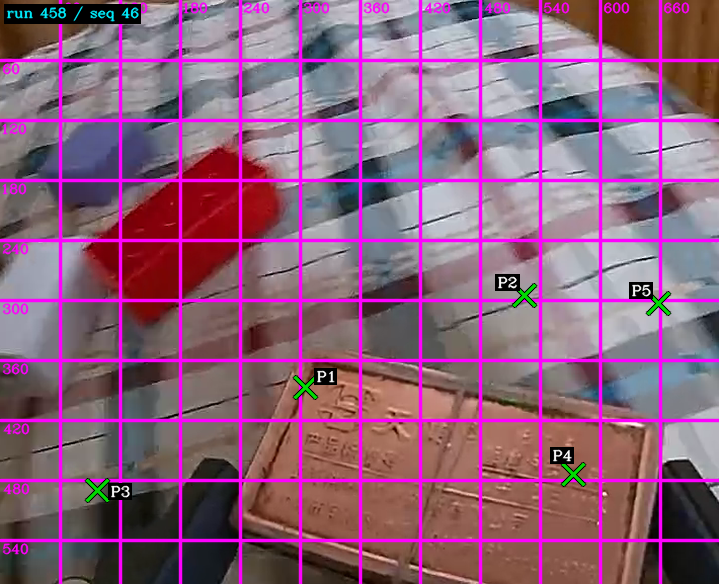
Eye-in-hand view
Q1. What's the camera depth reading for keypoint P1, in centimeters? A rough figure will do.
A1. It's 12 centimeters away.

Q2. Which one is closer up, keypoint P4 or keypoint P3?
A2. Keypoint P4 sits closer.

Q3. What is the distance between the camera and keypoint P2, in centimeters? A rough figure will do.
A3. It's roughly 16 centimeters from the lens.

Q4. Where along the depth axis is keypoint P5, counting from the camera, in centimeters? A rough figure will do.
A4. About 15 centimeters from the camera.

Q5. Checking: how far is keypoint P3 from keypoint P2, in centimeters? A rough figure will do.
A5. Straight line: 13 centimeters.

